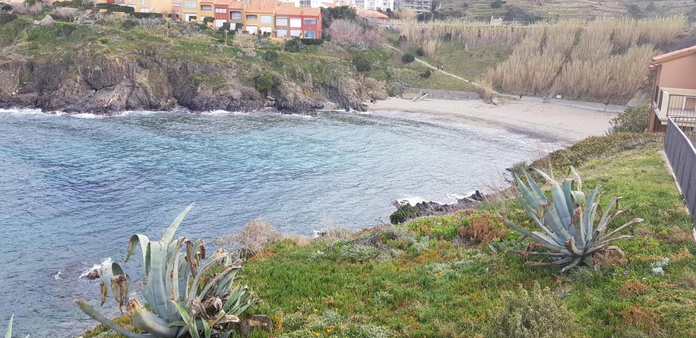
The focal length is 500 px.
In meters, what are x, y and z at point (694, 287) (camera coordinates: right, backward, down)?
(5.24, -7.57, 1.79)

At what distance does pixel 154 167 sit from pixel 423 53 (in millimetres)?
49613

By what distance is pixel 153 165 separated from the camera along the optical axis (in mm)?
30266

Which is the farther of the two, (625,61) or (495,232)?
(625,61)

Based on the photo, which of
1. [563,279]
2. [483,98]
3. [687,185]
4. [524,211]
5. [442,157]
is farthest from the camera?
[483,98]

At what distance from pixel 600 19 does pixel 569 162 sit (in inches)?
2095

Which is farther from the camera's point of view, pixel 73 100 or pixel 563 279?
pixel 73 100

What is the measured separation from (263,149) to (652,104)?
24071 mm

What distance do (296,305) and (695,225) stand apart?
8.03 metres

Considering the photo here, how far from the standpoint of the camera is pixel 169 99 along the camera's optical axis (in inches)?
1993

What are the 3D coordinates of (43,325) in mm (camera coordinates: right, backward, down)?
(-7988, -13141, 4112)

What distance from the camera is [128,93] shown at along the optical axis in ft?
160

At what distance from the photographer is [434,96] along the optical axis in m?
59.7

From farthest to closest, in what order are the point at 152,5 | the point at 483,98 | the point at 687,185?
the point at 152,5, the point at 483,98, the point at 687,185

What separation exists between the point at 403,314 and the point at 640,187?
30.4 ft

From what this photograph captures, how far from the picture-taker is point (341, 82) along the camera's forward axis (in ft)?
189

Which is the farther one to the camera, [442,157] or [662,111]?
[442,157]

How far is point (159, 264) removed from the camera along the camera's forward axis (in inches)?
258

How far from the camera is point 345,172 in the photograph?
30.0m

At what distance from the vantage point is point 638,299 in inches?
295

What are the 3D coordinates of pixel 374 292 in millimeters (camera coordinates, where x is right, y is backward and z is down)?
(500, -9320, 2289)

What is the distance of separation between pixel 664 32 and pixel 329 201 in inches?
2120

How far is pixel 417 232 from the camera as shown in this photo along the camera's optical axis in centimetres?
1375
